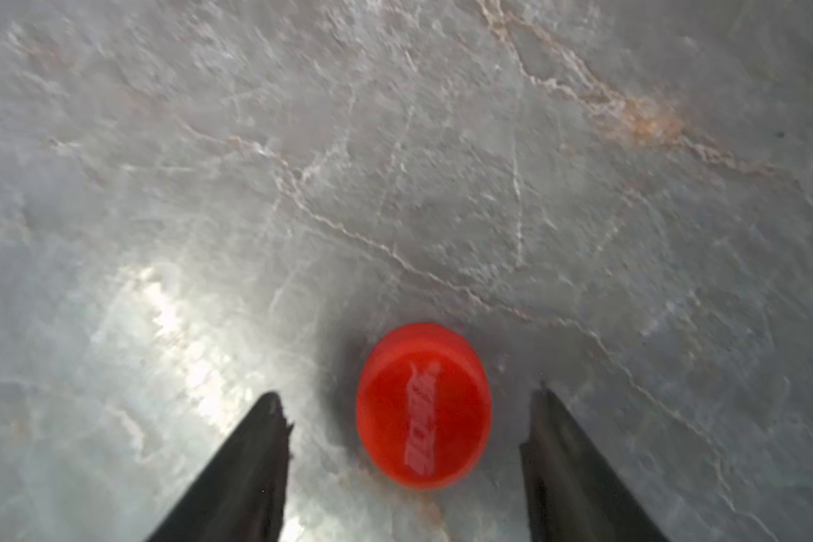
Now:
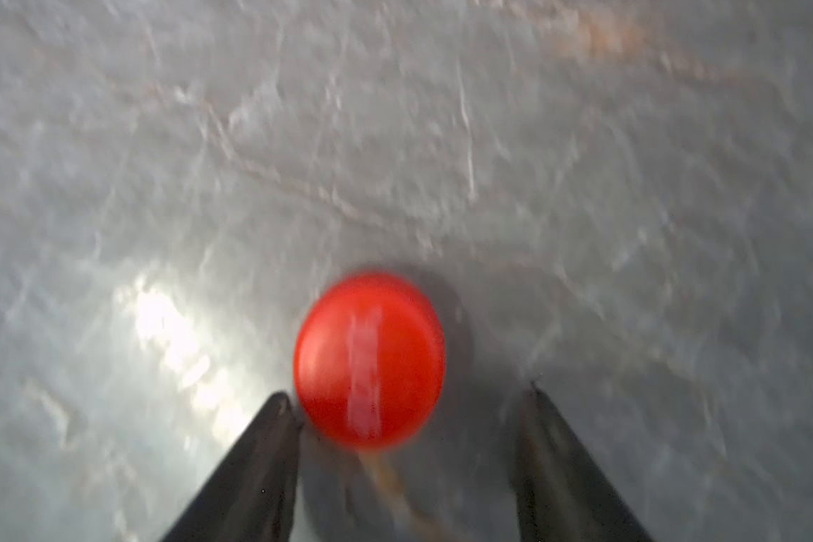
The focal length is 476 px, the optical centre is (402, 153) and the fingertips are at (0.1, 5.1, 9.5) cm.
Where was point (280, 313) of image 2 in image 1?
[341, 355]
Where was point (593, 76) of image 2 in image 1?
[634, 159]
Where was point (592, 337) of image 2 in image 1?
[620, 395]
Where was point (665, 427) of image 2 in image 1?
[681, 481]
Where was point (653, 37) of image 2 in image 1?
[691, 128]
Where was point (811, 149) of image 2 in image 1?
out of view
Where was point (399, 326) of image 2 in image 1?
[453, 378]
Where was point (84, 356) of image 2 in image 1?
[161, 380]
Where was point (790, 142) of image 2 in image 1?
[808, 232]
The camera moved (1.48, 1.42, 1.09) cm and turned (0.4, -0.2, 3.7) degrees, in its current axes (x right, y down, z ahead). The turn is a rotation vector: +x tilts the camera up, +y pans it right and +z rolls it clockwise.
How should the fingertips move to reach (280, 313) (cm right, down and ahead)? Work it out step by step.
In image 1: (341, 355)
Lens distortion: small
Corrected for the turn = (341, 355) rotated by (-0.4, 0.2, -3.7) degrees = (356, 362)
Parallax in x = 356 - 280 = 76 px
Pixels from centre = 356 - 402 = -46 px
Depth = (focal length × move right - pixels from centre × move ahead) / parallax = (476 × 1.48 - (-46) × 1.09) / 76 = (704.48 - (-50.14)) / 76 = 754.62 / 76 = 9.9 cm
Right of the camera ≈ -2.5 cm
Down from the camera ≈ 3.1 cm
Offset = (right, down, depth) - fingertips = (-2.5, 3.1, 9.9) - (0.1, 5.1, 9.5) = (-2.6, -2.0, 0.4) cm
Between the fingers? maybe
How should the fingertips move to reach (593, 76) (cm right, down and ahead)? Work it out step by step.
In image 1: (634, 159)
Lens distortion: small
Corrected for the turn = (634, 159) rotated by (-0.4, 0.2, -3.7) degrees = (636, 147)
Parallax in y = 147 - 76 = 71 px
Pixels from centre = 147 - 153 = -6 px
Depth = (focal length × move down - pixels from centre × move ahead) / parallax = (476 × 1.42 - (-6) × 1.09) / 71 = (675.92 - (-6.54)) / 71 = 682.46 / 71 = 9.6 cm
Right of the camera ≈ 3.9 cm
Down from the camera ≈ -1.4 cm
Offset = (right, down, depth) - fingertips = (3.9, -1.4, 9.6) - (0.1, 5.1, 9.5) = (3.8, -6.5, 0.1) cm
Between the fingers? no
